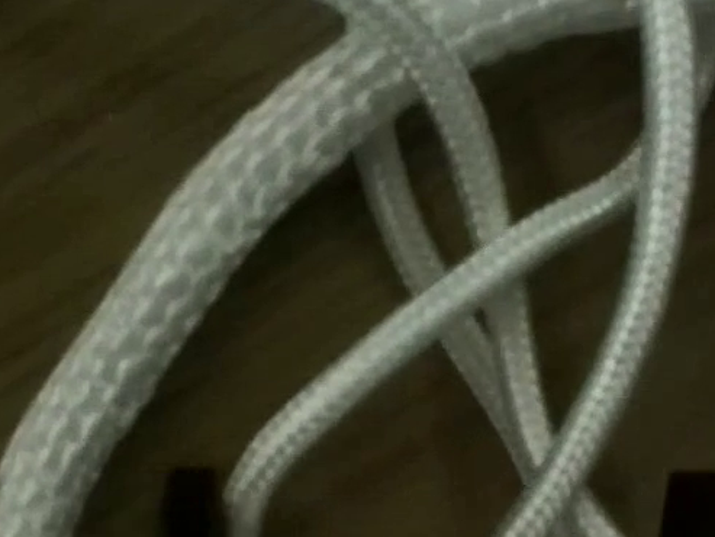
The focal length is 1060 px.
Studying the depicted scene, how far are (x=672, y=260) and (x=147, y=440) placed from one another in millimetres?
84

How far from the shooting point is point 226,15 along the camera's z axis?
6.42 inches

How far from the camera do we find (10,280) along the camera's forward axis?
0.16 metres

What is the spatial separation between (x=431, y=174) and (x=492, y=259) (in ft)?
0.06

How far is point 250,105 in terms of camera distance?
0.17 metres

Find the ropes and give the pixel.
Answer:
(319,116)

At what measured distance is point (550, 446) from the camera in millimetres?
172

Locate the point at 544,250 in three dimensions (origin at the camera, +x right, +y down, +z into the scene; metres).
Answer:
(0.027, -0.002, 0.163)

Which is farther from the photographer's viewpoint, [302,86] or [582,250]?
[582,250]

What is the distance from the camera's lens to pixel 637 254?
0.16 m

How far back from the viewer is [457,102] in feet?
0.51

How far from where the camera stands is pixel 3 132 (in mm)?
157

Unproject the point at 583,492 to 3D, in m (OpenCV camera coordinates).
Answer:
(0.037, 0.037, 0.178)

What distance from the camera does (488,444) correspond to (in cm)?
17.7

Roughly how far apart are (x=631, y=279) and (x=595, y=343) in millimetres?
19

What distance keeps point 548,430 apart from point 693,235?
4.0 centimetres

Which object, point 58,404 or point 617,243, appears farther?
point 617,243
